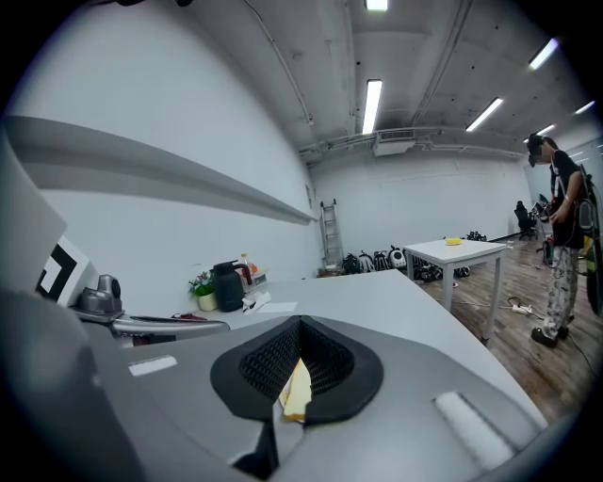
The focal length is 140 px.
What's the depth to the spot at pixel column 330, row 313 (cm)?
42.8

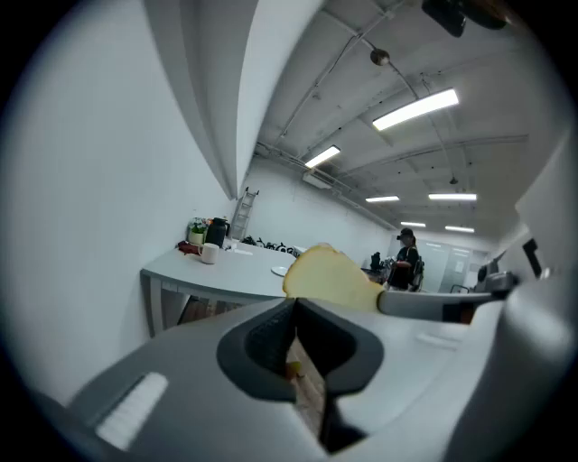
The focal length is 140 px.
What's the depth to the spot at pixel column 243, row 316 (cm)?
7.0

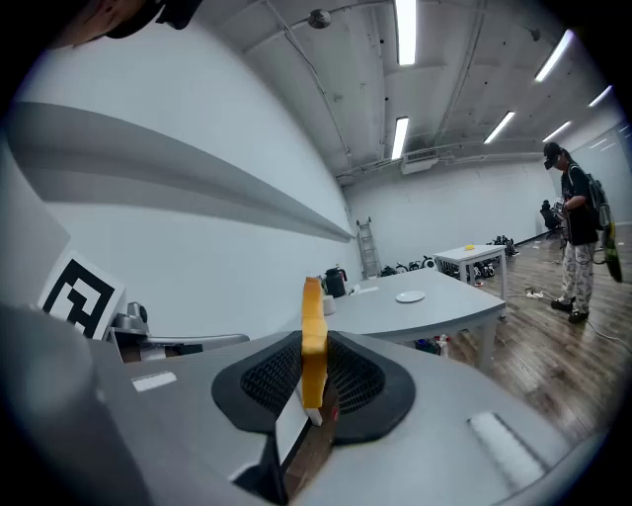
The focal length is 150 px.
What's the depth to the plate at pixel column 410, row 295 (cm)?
66.3

